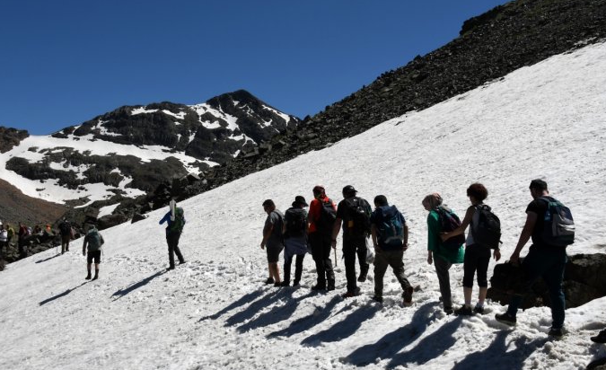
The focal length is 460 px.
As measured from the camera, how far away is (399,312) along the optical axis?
8.88 m

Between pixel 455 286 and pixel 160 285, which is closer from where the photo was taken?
pixel 455 286

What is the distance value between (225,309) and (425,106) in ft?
101

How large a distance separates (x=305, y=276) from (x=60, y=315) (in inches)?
348

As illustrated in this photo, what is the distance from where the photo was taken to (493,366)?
20.7 ft

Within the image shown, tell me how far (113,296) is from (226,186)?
2003 cm

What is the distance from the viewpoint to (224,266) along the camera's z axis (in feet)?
51.7

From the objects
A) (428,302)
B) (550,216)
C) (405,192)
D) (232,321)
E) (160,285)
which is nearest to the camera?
(550,216)

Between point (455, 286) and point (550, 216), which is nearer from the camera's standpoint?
point (550, 216)

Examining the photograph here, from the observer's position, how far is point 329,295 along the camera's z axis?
10678 millimetres

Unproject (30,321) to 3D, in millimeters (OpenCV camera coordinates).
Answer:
(-9497, 4733, 15865)

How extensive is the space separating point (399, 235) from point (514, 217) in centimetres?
555

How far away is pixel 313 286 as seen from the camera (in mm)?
11441

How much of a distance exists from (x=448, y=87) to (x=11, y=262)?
37802mm

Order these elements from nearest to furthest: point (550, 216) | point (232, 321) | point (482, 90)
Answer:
point (550, 216), point (232, 321), point (482, 90)

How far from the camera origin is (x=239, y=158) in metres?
47.8

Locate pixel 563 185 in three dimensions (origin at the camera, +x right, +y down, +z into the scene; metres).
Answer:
(7.83, 0.01, 13.78)

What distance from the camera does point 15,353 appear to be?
1307 centimetres

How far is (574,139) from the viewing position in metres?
17.8

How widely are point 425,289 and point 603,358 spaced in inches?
167

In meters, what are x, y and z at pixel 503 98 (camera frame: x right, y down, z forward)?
(12.98, -5.62, 29.70)

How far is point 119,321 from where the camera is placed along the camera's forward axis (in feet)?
43.4

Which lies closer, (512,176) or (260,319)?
(260,319)
